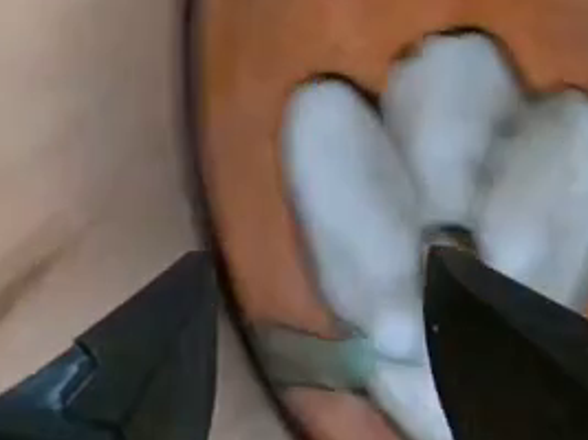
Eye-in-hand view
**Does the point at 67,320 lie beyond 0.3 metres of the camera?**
No.

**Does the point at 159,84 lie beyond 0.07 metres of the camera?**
Yes.

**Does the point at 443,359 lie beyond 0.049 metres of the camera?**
Yes.

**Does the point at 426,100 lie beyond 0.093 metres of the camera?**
Yes.

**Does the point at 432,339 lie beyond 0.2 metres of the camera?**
No.

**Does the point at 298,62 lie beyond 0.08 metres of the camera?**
Yes.

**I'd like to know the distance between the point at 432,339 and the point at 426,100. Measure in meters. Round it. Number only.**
0.10

